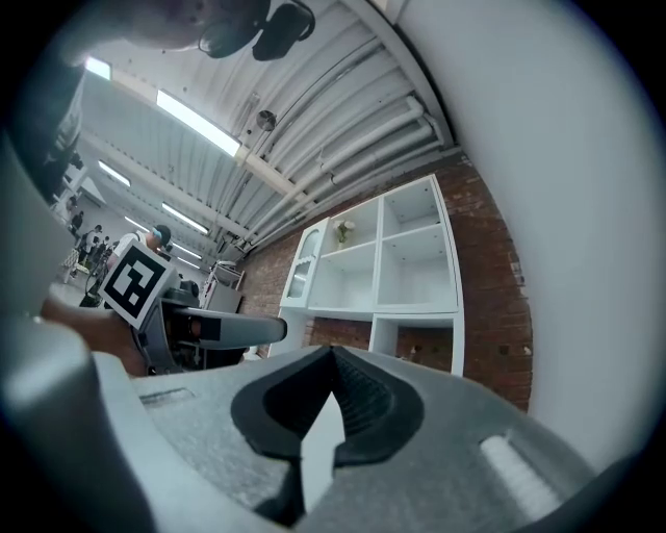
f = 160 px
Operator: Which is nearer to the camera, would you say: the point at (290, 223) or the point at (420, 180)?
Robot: the point at (420, 180)
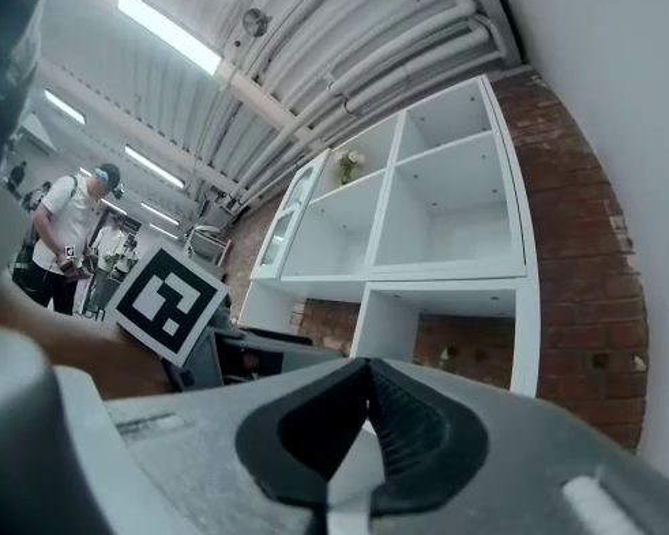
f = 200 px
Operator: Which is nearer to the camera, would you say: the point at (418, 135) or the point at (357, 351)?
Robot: the point at (357, 351)
